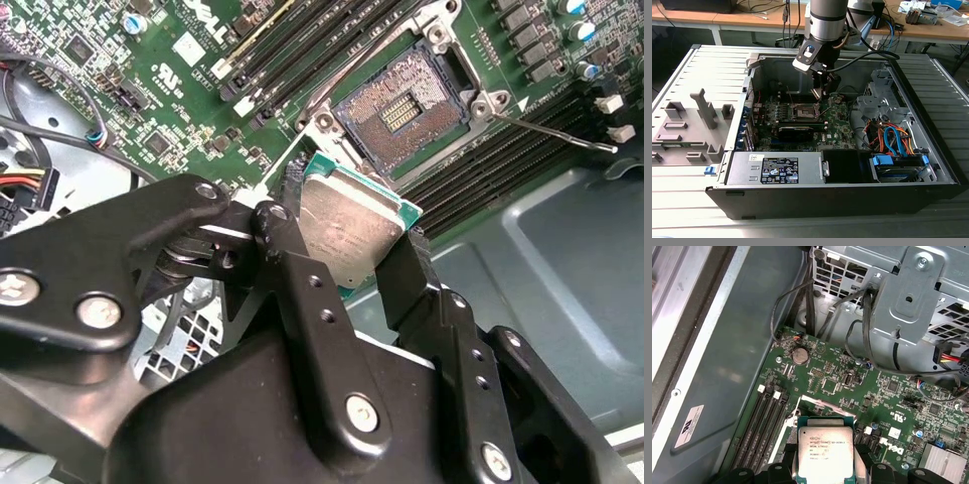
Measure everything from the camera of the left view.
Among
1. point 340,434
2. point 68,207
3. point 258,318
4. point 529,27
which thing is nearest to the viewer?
point 340,434

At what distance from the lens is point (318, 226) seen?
0.148m

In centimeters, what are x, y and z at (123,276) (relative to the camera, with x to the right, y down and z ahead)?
(-3.5, 0.6, 7.0)

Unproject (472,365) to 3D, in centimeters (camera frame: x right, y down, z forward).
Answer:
(3.4, 2.8, 8.9)

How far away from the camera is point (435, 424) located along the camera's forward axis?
0.076 meters

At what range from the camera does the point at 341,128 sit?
0.222 m

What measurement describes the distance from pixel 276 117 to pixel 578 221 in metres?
0.175

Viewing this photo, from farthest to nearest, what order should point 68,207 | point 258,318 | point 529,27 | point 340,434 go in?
point 68,207
point 529,27
point 258,318
point 340,434

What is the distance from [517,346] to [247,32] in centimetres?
18.5

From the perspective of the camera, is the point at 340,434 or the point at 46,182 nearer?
the point at 340,434

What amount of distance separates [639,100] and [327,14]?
0.175 m

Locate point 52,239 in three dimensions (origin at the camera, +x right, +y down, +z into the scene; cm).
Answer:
(-4.8, 0.0, 7.0)

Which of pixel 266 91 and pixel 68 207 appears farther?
pixel 68 207

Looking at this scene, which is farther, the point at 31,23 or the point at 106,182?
the point at 106,182

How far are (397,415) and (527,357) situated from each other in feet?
0.154

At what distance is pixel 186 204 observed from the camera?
0.098 m

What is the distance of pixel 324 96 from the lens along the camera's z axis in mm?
210

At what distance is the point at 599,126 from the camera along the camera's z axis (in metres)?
0.214

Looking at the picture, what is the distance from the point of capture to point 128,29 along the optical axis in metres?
0.191

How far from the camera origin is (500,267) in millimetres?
222

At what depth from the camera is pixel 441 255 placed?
0.860 feet

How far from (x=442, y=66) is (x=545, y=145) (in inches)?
3.11

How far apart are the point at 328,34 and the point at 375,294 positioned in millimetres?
166
